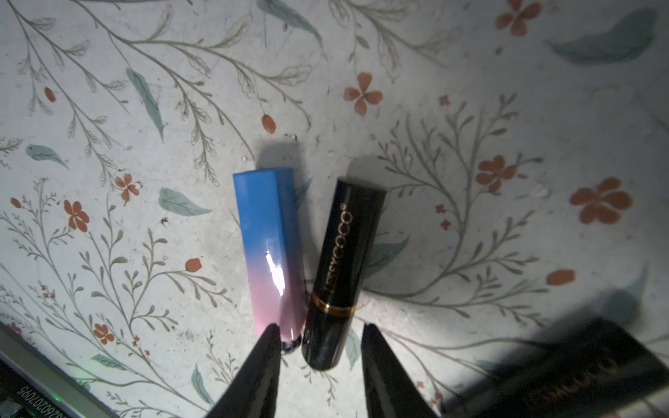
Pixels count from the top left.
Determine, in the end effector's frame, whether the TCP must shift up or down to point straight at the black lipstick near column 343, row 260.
To aim directly at the black lipstick near column 343, row 260, the end effector must shift, in its own frame, up.
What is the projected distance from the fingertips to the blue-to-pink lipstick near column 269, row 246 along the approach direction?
1.3 cm from the fingertips.
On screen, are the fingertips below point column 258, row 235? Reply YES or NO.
YES.
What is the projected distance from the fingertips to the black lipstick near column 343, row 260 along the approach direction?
0.7 cm from the fingertips.
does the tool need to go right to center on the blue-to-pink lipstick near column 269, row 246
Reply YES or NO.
NO.
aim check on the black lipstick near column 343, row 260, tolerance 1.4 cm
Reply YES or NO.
NO.
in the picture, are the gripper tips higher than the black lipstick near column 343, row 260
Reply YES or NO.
NO.
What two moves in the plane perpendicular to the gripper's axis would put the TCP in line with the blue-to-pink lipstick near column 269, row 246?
It's 2.2 cm to the left and 3.3 cm up.
